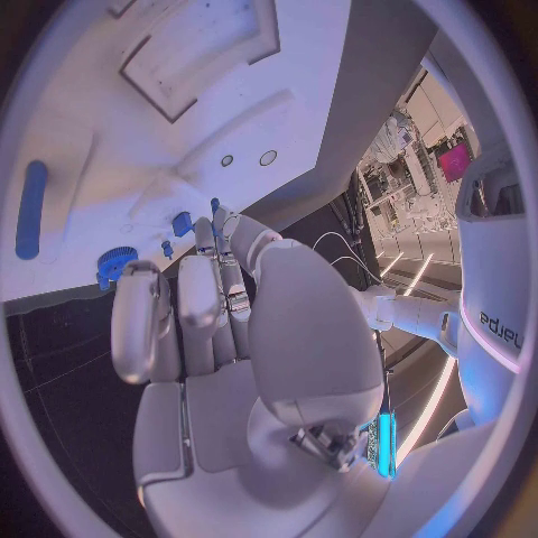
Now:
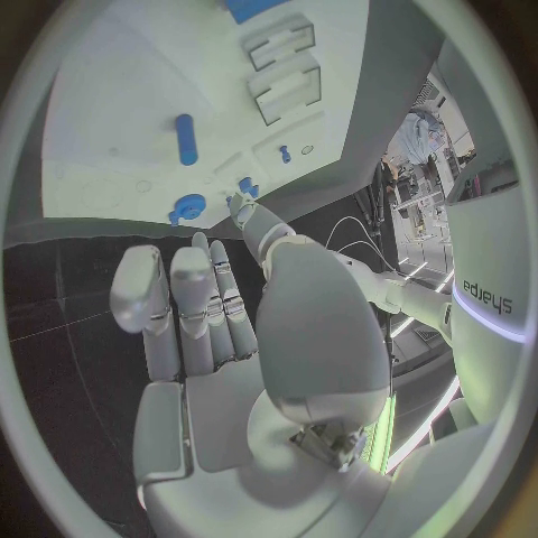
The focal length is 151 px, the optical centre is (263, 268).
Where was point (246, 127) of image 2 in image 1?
[147, 137]
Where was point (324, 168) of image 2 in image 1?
[294, 181]
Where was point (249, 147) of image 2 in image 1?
[168, 169]
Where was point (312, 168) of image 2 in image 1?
[278, 183]
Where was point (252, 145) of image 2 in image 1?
[172, 165]
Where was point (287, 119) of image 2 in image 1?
[221, 107]
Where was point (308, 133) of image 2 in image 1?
[266, 131]
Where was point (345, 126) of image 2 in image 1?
[323, 117]
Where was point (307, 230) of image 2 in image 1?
hidden
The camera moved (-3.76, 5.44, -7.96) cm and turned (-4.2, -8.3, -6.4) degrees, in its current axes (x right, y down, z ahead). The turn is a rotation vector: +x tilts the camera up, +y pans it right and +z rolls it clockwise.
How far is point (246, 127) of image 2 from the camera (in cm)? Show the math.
Same point in image 1: (147, 137)
Lens distortion: too large to triangulate
Depth ≈ 15.3 cm
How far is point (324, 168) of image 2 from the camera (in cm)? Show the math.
Same point in image 1: (294, 181)
Lens distortion: too large to triangulate
Depth ≈ 31.9 cm
